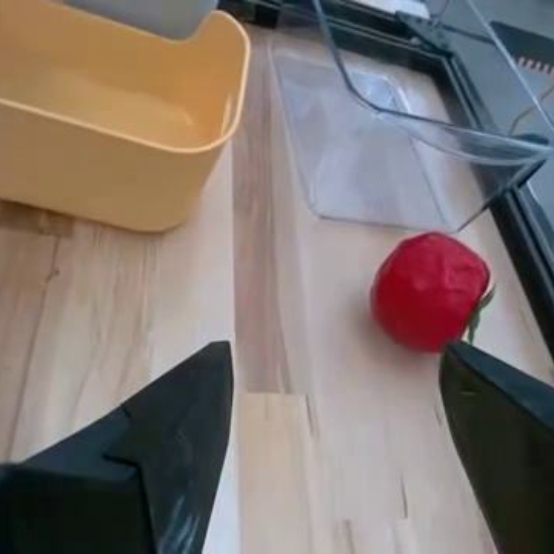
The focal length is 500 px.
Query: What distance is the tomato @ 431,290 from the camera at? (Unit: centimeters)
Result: About 27.1 centimeters
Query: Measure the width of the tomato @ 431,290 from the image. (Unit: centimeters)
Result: About 6.2 centimeters
